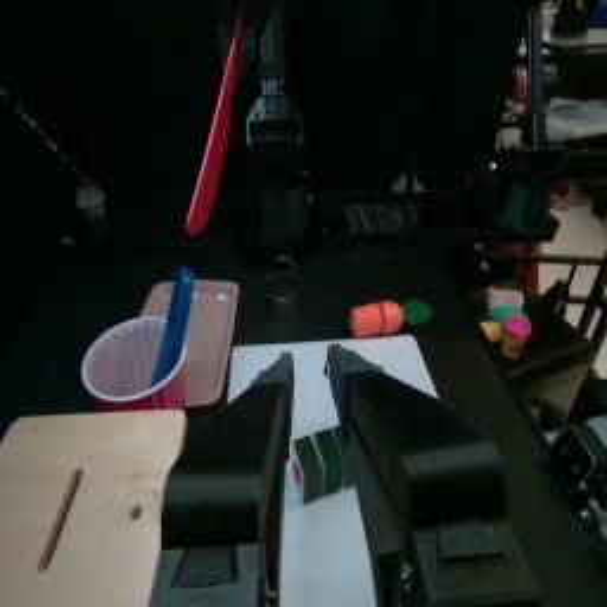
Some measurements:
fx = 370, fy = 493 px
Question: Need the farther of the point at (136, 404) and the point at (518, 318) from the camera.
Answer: point at (518, 318)

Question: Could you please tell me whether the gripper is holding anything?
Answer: The gripper's jaws are open and don't appear to be gripping anything, though a dark green item lies between them.

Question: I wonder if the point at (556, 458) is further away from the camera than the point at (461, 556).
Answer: Yes.

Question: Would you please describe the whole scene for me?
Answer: A pair of black gripper jaws reaches over a dark table holding a white board, a light wooden board, a pinkish tray and a cup with a blue-handled item in it. An orange toy with a green top lies near the far edge of the white board, and a dark green segmented item rests on it. Behind the table, another robotic arm stands near a long red object against a black backdrop, with a cluttered room visible to the right.

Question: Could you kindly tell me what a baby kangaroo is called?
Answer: A joey.

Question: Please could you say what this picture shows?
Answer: It shows a robot gripper's view of a dark tabletop set with boards, a tray, a cup and toy food, with more robotic equipment behind it.

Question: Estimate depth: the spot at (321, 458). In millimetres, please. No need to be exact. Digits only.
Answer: 390

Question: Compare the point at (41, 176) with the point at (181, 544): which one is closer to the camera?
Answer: point at (181, 544)

